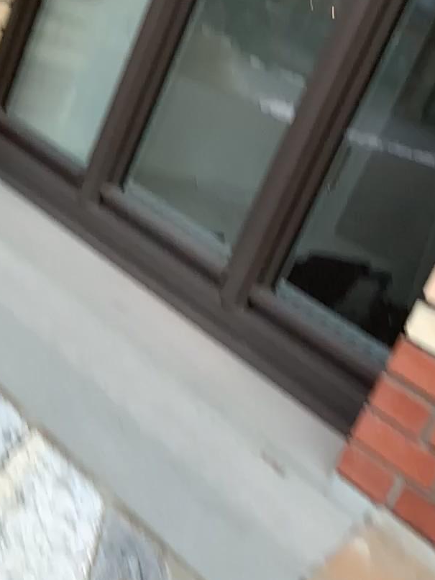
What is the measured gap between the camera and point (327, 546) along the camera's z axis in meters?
2.06

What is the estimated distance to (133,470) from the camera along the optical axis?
233 centimetres

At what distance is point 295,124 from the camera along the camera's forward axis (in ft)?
8.31

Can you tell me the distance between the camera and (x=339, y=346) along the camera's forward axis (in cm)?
252

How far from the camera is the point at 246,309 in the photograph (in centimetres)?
262

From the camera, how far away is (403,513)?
2044mm

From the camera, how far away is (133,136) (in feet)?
9.64

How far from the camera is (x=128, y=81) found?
113 inches
